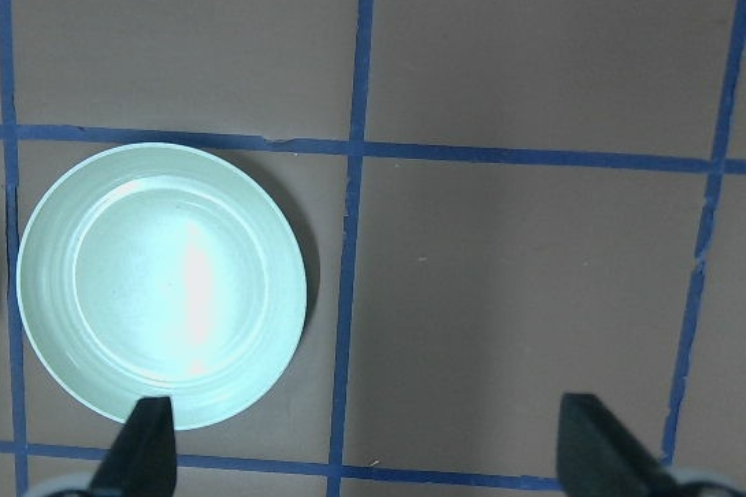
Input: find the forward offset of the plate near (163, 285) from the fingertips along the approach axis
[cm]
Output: 28.2cm
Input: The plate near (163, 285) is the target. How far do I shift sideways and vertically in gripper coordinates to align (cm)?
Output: 12.6cm to the left; 4.3cm down
